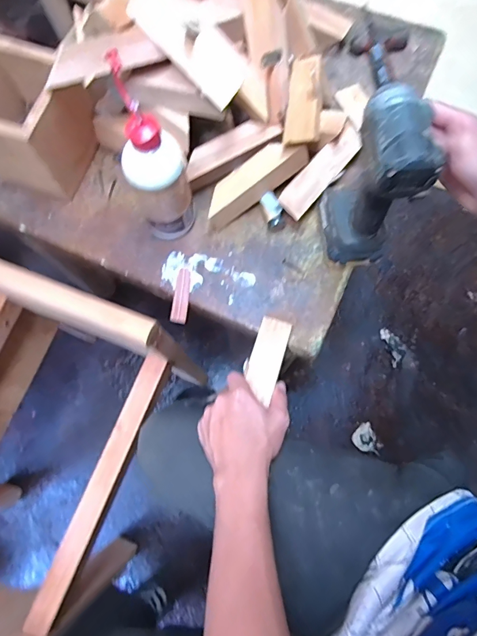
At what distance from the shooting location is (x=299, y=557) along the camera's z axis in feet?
1.386

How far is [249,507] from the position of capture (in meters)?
0.373

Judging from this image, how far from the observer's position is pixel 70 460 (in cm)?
103.6

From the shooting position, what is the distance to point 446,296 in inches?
43.88

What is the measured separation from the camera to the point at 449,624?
0.334 meters

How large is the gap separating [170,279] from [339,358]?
2.063 ft

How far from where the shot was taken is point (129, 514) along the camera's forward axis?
3.217 ft

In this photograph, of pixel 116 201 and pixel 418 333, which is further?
pixel 418 333

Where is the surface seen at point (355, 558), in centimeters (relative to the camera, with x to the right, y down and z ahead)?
(12.1, 24.8, 40.8)

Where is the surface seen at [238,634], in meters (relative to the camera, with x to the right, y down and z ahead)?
(0.000, 0.242, 0.303)

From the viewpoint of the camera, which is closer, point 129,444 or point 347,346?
point 129,444

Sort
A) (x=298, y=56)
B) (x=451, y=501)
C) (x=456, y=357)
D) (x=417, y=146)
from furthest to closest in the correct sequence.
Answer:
(x=456, y=357) → (x=298, y=56) → (x=451, y=501) → (x=417, y=146)

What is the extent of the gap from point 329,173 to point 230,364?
63.2 centimetres

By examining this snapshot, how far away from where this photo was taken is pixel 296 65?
0.580 m

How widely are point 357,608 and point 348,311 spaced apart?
30.65 inches

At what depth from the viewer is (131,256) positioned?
22.86 inches

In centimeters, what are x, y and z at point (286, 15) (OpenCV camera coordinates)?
(6.4, -40.4, 52.9)

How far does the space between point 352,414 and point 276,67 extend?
0.801 meters

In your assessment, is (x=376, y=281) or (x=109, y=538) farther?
(x=376, y=281)

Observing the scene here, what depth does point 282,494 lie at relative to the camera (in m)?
0.443

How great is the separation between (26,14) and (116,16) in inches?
49.76

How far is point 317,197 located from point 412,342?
2.182ft

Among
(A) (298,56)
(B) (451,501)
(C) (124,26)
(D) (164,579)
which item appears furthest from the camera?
(D) (164,579)
